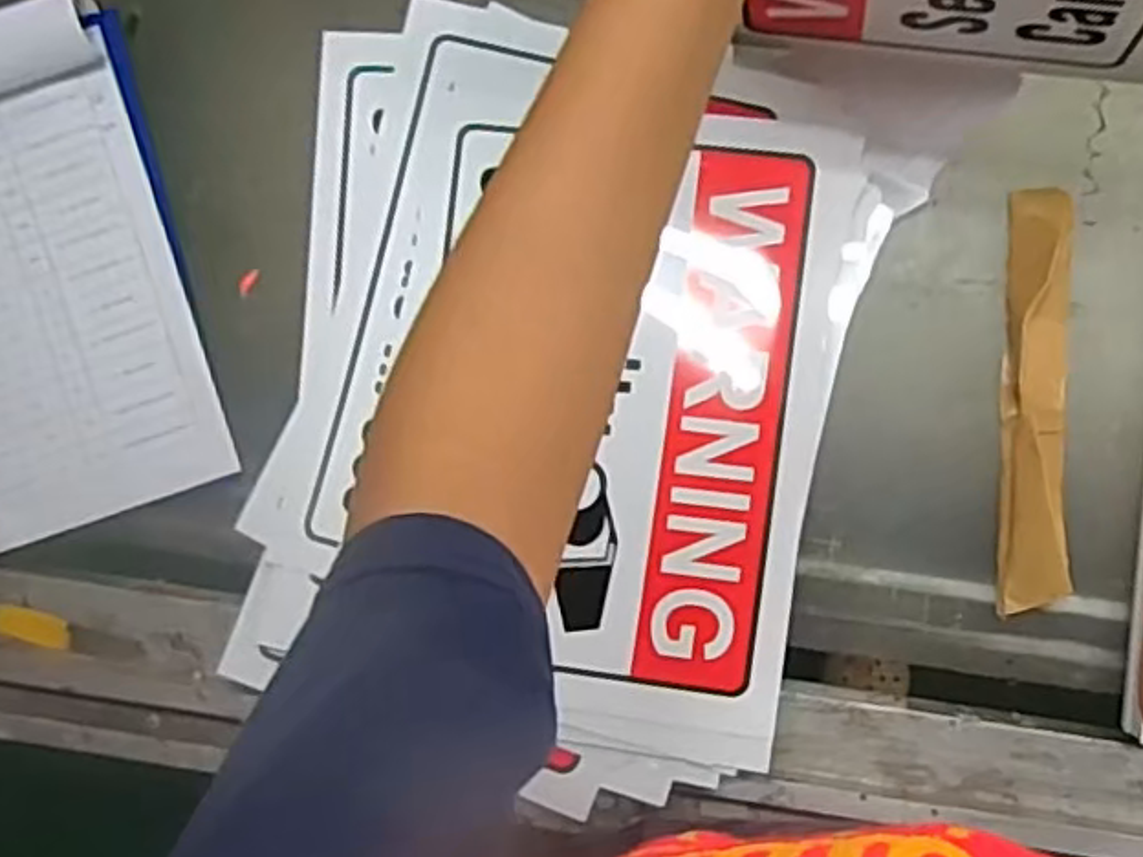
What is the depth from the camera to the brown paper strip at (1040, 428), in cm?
60.9
